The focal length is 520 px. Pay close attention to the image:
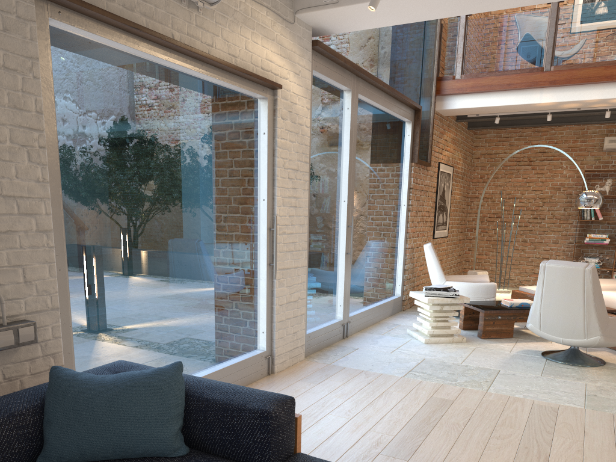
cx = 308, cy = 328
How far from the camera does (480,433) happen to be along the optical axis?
3398mm

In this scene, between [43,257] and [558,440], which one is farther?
[558,440]

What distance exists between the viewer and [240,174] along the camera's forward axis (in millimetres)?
3887

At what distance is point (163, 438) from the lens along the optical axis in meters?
2.03

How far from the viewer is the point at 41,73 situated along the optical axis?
2.38 m

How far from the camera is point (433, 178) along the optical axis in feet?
26.3

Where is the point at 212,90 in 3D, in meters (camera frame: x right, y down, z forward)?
(-0.64, -1.59, 3.50)

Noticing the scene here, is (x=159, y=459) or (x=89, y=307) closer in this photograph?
(x=159, y=459)

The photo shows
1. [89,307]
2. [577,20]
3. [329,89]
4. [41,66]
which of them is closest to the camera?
[41,66]

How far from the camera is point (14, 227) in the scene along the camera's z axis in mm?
2321

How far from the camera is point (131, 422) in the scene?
2.02 metres

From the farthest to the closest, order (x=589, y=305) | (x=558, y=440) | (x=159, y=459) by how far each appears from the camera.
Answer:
(x=589, y=305) → (x=558, y=440) → (x=159, y=459)

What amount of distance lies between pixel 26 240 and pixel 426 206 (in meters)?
6.49

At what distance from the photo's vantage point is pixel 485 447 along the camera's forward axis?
319 cm

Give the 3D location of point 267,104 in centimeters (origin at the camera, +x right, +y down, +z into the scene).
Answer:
(-30, -170, 398)

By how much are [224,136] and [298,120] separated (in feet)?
2.99

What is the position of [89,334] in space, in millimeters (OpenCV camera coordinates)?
(-1193, 30, 2869)

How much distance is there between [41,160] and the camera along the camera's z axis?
2.39 m

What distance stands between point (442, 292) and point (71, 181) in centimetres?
400

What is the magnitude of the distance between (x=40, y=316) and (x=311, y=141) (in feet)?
10.1

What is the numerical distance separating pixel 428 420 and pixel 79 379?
7.62 feet

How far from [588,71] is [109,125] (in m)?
6.37

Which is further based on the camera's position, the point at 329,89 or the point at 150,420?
the point at 329,89
